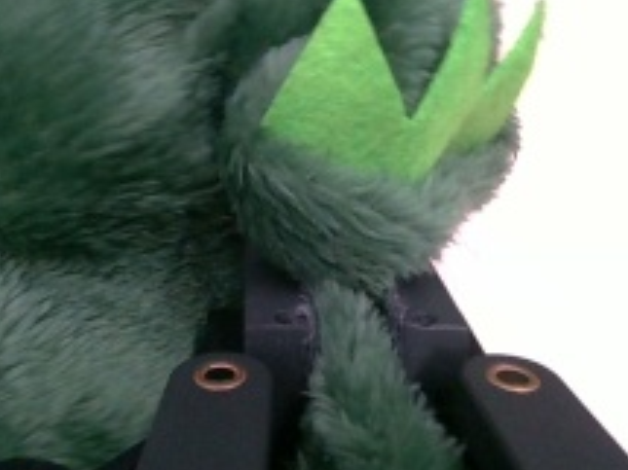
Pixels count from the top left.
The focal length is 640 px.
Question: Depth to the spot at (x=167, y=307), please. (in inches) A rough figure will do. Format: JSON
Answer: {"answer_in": 4}

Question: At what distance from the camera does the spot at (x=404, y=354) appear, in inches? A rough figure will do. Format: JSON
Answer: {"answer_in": 3}

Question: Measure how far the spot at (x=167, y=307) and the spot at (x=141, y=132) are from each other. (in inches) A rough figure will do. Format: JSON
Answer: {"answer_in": 1}

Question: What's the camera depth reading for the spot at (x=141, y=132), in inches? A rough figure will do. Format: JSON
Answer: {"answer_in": 4}

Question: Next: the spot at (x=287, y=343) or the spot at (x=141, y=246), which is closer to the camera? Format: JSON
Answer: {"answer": "spot at (x=287, y=343)"}

